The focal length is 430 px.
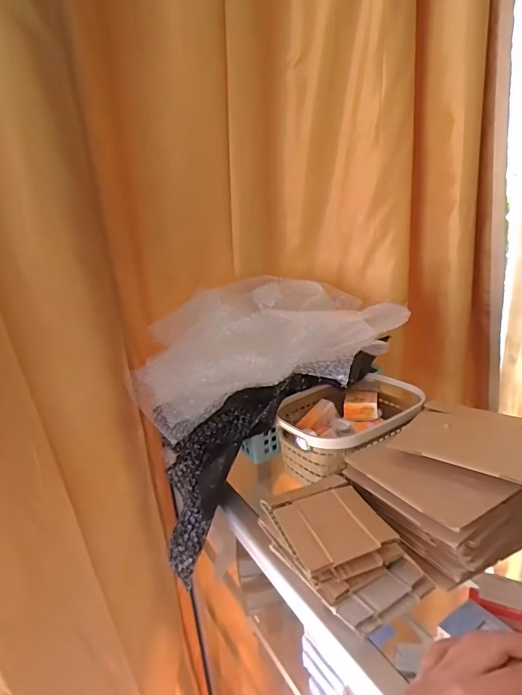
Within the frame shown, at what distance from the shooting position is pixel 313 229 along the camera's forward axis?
865mm

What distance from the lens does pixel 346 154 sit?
78.5 centimetres

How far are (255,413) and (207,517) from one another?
0.16 m

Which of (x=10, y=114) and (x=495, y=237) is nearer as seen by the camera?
(x=10, y=114)

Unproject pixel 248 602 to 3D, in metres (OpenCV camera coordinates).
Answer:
(-0.018, 0.380, 0.642)

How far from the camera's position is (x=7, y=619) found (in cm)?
58.0

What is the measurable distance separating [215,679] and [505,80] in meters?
1.45

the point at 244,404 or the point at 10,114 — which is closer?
the point at 10,114

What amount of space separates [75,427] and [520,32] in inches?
51.84

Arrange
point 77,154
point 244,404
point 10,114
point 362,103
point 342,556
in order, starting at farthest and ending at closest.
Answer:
1. point 362,103
2. point 244,404
3. point 77,154
4. point 10,114
5. point 342,556

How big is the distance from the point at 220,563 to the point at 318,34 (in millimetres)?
928

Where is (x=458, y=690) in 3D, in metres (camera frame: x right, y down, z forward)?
(0.137, 0.237, 0.298)

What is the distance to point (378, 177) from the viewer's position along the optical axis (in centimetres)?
78.9

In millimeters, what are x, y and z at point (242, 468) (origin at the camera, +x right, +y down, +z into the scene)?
(-42, 281, 1006)

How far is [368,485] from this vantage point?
0.51 metres

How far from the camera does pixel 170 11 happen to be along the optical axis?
595 mm

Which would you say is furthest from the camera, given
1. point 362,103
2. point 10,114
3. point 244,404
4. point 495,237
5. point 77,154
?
point 495,237

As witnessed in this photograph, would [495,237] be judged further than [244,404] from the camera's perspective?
Yes

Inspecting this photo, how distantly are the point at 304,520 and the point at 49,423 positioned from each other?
35.3 centimetres

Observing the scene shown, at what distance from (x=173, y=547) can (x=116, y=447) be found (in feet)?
0.59

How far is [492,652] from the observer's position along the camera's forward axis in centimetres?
31.6

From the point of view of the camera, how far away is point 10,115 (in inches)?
19.42

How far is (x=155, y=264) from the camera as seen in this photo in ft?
2.41
